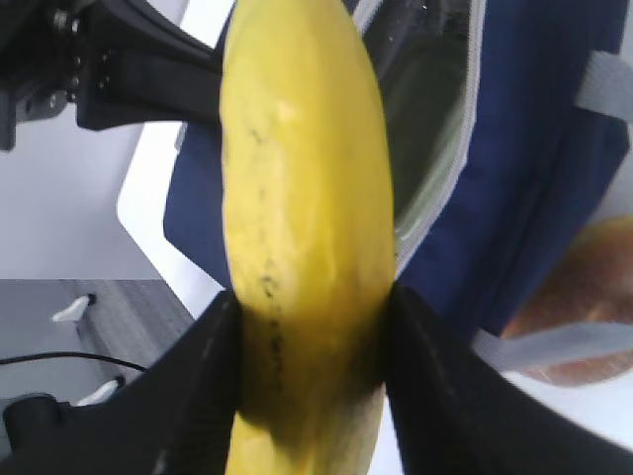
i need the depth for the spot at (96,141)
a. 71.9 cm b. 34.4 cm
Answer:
a
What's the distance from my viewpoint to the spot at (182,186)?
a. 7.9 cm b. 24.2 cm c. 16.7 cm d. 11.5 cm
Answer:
b
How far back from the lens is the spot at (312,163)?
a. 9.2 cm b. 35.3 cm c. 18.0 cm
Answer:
a
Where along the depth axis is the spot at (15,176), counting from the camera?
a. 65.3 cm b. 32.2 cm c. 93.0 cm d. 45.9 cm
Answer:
a
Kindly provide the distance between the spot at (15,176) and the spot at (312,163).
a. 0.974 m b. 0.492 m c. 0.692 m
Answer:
c
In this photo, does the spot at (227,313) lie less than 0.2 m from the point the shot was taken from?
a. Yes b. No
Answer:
a
